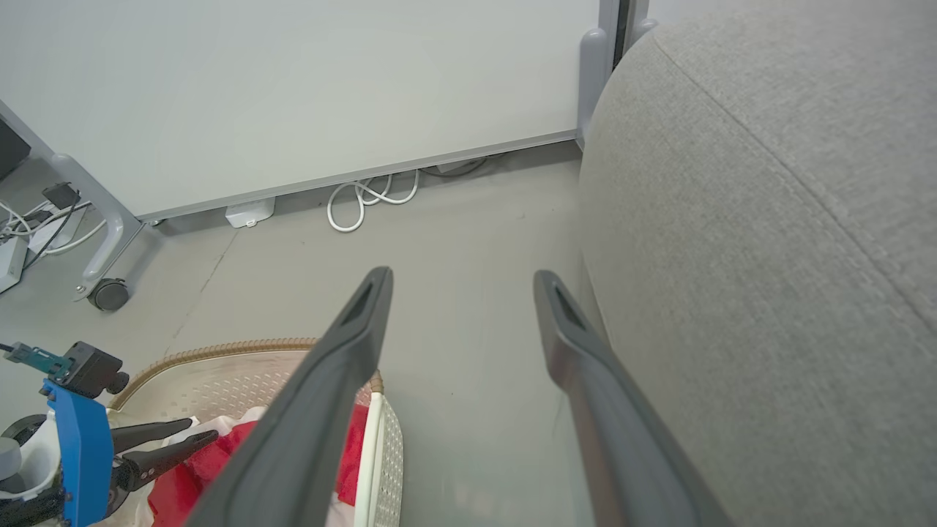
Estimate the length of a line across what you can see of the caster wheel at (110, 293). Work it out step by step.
Physical span: about 6.5 cm
Edge pixels: (97, 307), (123, 281)
Span in pixels = sqrt((123 - 97)^2 + (307 - 281)^2) = 37 px
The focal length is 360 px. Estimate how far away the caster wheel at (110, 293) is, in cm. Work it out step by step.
Depth = focal length * physical span / span in pixels = 360 * 6.5 / 37 = 63.2 cm
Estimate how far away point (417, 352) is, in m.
0.50
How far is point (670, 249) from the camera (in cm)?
20.3
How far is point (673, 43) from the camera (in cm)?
24.6
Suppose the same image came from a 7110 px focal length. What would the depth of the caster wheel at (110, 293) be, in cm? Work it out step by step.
Depth = focal length * physical span / span in pixels = 7110 * 6.5 / 37 = 1249.1 cm
